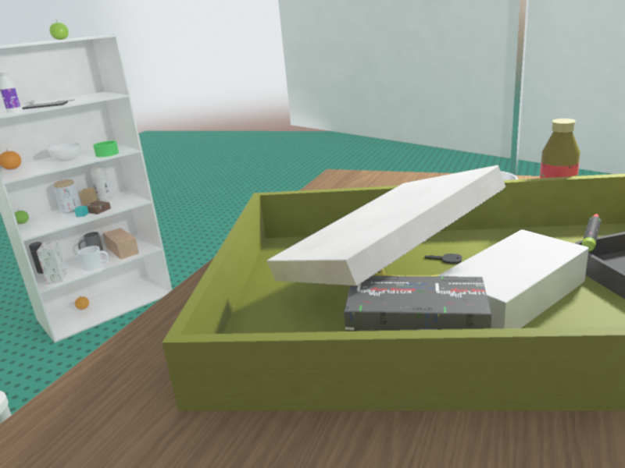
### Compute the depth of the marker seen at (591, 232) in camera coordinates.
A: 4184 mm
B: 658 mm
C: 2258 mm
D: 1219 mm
B

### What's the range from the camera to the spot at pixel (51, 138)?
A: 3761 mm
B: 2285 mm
B

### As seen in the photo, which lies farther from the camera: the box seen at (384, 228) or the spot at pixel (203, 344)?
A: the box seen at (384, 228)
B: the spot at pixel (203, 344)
A

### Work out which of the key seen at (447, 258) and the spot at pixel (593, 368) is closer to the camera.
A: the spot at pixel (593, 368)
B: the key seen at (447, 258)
A

